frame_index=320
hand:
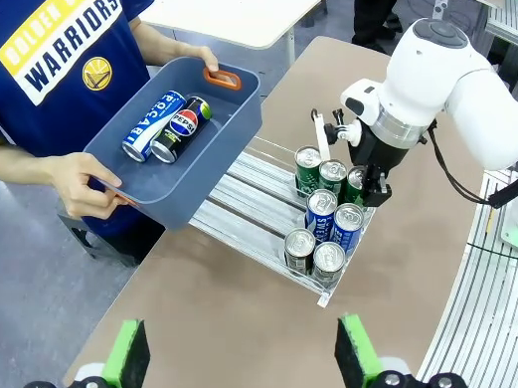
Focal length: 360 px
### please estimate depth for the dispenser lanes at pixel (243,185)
In this image, the depth of the dispenser lanes at pixel (243,185) is roughly 0.797 metres.

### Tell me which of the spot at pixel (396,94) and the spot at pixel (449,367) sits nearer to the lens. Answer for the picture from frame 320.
Of the spot at pixel (396,94) and the spot at pixel (449,367), nearest the camera position is the spot at pixel (396,94).

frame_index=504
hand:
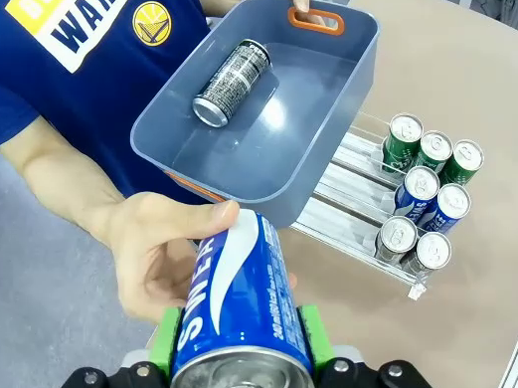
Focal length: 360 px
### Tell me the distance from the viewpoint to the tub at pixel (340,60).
The camera's distance to the tub at pixel (340,60) comes out to 0.474 metres.

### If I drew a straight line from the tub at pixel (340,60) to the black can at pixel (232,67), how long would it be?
The distance of the tub at pixel (340,60) from the black can at pixel (232,67) is about 0.155 metres.

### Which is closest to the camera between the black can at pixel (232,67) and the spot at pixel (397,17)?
Of the black can at pixel (232,67) and the spot at pixel (397,17), the lower depth value goes to the black can at pixel (232,67).

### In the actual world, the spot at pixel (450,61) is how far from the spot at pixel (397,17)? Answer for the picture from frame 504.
Measured point to point, the spot at pixel (450,61) and the spot at pixel (397,17) are 0.174 metres apart.

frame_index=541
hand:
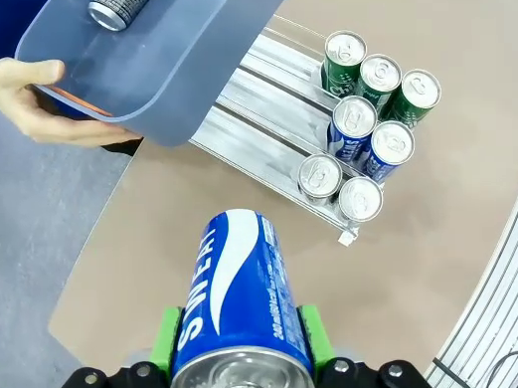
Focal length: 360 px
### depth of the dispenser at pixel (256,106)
The camera sees the dispenser at pixel (256,106) at a depth of 0.561 metres.

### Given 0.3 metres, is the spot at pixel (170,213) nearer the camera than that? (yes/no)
no

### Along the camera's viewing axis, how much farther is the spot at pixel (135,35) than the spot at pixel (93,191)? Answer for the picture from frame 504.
The difference in camera distance, the spot at pixel (135,35) minus the spot at pixel (93,191), is 0.103 metres.

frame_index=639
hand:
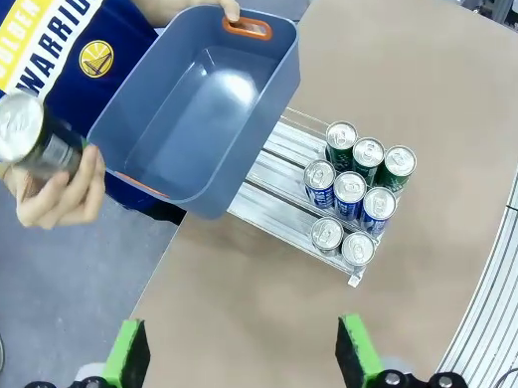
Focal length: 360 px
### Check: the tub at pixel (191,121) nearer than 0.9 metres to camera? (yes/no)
yes

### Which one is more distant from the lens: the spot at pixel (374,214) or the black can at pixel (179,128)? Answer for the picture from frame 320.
Between the spot at pixel (374,214) and the black can at pixel (179,128), the greater distance from the camera belongs to the spot at pixel (374,214).

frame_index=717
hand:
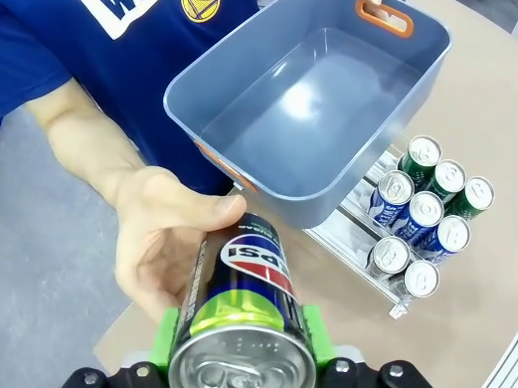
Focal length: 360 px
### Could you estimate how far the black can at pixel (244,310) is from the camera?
The black can at pixel (244,310) appears at a camera distance of 0.106 metres.

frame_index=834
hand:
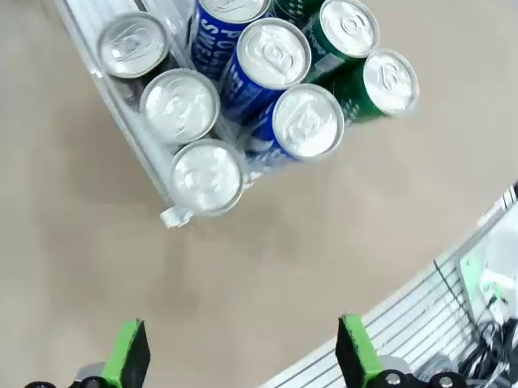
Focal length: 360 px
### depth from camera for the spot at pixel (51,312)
The distance from the camera to the spot at pixel (51,312) is 0.330 metres.

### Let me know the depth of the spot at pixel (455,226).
The spot at pixel (455,226) lies at roughly 0.451 metres from the camera.

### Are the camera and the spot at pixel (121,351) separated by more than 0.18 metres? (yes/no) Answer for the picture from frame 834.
no

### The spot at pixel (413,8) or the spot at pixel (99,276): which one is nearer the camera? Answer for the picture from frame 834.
Between the spot at pixel (99,276) and the spot at pixel (413,8), the nearer to the camera turns out to be the spot at pixel (99,276).

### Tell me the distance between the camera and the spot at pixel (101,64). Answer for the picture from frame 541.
The range from the camera to the spot at pixel (101,64) is 0.358 metres.

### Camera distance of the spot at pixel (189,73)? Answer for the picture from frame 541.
From the look of it, the spot at pixel (189,73) is 0.254 metres from the camera.

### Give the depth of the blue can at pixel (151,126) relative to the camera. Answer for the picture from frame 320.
Relative to the camera, the blue can at pixel (151,126) sits at a depth of 0.576 metres.

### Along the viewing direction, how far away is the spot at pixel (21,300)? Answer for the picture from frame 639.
The depth at the spot at pixel (21,300) is 1.807 metres.

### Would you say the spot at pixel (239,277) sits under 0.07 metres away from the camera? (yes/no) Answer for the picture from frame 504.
no

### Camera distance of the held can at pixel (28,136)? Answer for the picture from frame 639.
The held can at pixel (28,136) is at a depth of 0.240 metres.

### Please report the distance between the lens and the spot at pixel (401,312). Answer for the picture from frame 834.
The range from the camera to the spot at pixel (401,312) is 0.587 metres.

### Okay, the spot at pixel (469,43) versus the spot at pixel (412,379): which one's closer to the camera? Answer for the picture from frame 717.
Looking at the spot at pixel (469,43) and the spot at pixel (412,379), the camera sits closer to the spot at pixel (412,379).

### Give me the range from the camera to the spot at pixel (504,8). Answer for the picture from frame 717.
The depth at the spot at pixel (504,8) is 1.795 metres.

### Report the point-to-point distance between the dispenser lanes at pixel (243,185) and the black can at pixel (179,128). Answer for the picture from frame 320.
distance from the dispenser lanes at pixel (243,185) to the black can at pixel (179,128) is roughly 0.262 metres

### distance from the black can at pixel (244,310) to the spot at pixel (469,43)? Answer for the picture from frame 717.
The 3D distance between the black can at pixel (244,310) and the spot at pixel (469,43) comes to 0.880 metres.

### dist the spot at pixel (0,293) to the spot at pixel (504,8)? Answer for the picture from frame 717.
Going straight from the spot at pixel (0,293) to the spot at pixel (504,8) covers 3.678 metres.

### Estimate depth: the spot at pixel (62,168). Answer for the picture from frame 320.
The spot at pixel (62,168) has a depth from the camera of 0.500 metres.

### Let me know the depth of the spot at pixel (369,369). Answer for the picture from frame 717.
The camera's distance to the spot at pixel (369,369) comes out to 0.102 metres.

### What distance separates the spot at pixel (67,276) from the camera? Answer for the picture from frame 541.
The image puts the spot at pixel (67,276) at a depth of 1.529 metres.

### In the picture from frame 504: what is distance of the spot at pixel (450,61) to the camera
The spot at pixel (450,61) is at a depth of 0.697 metres.

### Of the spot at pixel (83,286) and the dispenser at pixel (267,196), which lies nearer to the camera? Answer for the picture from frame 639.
Between the spot at pixel (83,286) and the dispenser at pixel (267,196), the one that comes first in depth is the dispenser at pixel (267,196).

